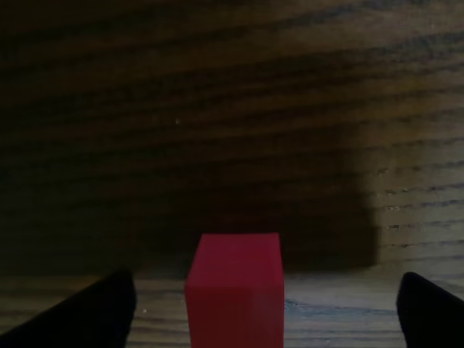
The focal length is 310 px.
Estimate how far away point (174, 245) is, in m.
0.11
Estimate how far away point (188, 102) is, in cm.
9.1
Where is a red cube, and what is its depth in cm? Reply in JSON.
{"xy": [235, 279], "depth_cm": 8.2}
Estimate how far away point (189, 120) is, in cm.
9.3
